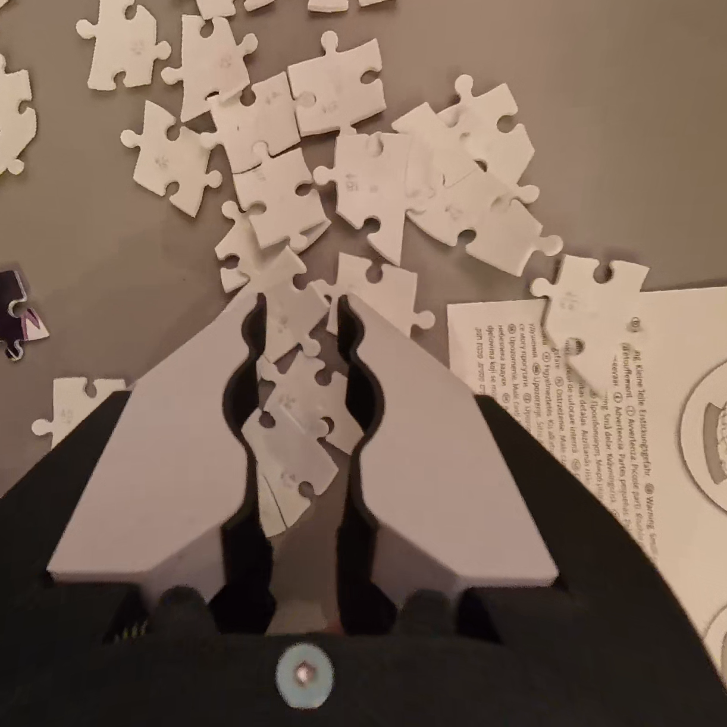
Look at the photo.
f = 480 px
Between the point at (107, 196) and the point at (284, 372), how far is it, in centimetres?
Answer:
9.0 cm
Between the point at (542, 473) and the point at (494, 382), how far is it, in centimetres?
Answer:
7.4 cm
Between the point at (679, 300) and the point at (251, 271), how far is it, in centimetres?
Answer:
12.8 cm
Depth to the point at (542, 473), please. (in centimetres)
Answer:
8.3 cm
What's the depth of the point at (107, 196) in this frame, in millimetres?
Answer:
158 mm
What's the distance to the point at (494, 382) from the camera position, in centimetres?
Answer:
15.6 cm
